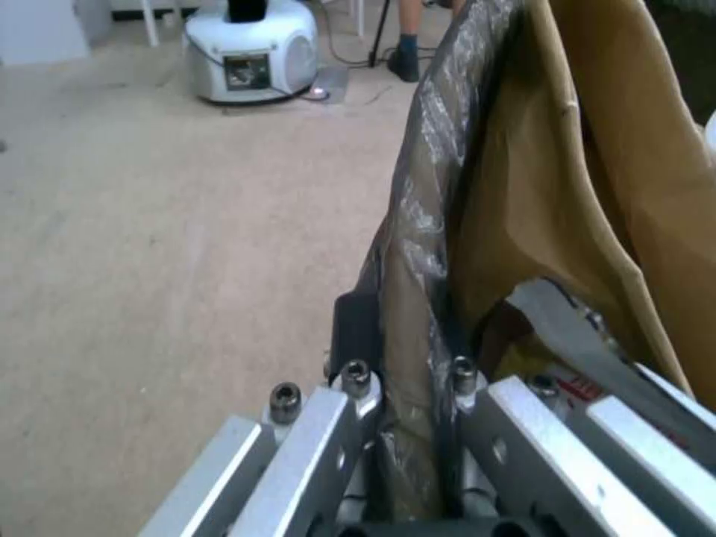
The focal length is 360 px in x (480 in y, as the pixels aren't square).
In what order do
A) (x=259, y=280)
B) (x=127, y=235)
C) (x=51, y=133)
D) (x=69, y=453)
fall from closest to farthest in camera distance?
(x=69, y=453) → (x=259, y=280) → (x=127, y=235) → (x=51, y=133)

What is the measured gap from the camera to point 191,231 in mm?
936

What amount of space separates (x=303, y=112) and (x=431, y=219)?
137.9 cm

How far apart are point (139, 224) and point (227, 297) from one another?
367 millimetres

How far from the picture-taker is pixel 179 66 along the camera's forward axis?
68.47 inches

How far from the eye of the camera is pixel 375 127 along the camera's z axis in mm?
1327

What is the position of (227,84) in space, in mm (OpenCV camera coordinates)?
(-495, -534, 1392)

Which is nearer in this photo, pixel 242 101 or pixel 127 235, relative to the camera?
pixel 127 235

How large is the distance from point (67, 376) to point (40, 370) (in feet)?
0.17

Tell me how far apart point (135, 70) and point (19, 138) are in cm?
58.9

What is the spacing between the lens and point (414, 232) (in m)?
0.12

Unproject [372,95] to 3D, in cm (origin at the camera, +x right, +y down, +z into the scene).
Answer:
(6.0, -55.1, 152.7)

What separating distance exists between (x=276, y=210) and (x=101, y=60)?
1.50m

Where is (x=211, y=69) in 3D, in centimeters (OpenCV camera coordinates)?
(-54.6, -56.5, 136.1)

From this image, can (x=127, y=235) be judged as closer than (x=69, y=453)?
No

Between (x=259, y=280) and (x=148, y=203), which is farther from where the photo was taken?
(x=148, y=203)

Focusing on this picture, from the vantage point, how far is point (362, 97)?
1500 millimetres

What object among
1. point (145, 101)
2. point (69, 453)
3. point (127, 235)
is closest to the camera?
point (69, 453)

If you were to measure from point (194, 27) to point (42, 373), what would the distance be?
107.9 centimetres

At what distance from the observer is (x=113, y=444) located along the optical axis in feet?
1.91

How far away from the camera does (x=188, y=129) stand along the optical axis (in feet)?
4.29

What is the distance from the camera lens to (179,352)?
0.69m

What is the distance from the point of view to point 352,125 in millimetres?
1331
